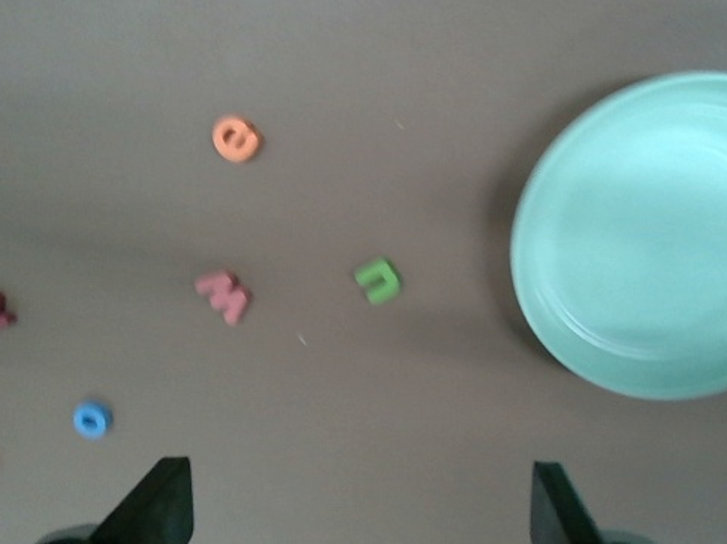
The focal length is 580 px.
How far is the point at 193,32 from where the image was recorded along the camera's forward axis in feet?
1.134

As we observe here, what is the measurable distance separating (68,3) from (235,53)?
103 millimetres

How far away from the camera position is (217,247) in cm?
39.0

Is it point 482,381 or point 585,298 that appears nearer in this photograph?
point 585,298

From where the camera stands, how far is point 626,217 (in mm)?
344

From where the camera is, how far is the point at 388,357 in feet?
1.317

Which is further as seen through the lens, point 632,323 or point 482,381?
point 482,381

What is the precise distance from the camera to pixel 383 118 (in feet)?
1.142

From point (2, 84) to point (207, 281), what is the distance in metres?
0.174

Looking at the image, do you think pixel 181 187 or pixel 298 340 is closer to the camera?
pixel 181 187

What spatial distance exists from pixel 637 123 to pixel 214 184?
261 mm

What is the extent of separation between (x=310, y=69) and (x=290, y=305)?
0.154 meters

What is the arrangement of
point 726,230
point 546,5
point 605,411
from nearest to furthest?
point 546,5
point 726,230
point 605,411

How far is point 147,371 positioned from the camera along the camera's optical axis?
1.408 ft

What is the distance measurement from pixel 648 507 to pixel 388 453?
0.198 meters

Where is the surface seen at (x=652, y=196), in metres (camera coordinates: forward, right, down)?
(0.338, 0.176, -0.046)

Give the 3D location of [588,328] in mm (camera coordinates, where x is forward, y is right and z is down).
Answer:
(367, 147, 37)

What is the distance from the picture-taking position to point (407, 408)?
41.3 centimetres

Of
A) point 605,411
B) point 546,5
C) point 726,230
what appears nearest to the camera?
point 546,5

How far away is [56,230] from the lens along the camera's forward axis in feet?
1.313

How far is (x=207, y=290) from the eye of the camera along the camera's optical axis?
396mm

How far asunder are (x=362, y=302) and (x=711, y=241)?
224mm

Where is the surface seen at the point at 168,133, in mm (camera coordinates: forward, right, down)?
(368, -121, -86)
